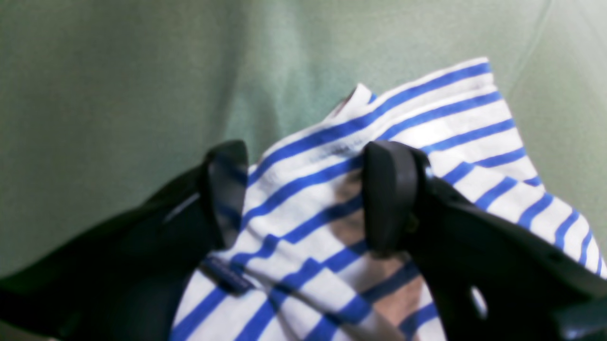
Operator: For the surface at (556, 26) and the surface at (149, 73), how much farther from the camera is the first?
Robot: approximately 5.7 cm
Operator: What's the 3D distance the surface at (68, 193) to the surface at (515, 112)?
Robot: approximately 23.5 cm
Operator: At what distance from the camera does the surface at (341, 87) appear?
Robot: approximately 13.6 cm
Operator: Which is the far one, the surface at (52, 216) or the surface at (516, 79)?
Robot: the surface at (516, 79)
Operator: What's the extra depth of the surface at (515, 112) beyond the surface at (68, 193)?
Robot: approximately 5.1 cm
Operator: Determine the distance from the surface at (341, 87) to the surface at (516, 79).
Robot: approximately 11.7 cm
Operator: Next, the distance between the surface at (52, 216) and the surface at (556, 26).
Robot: approximately 31.0 cm
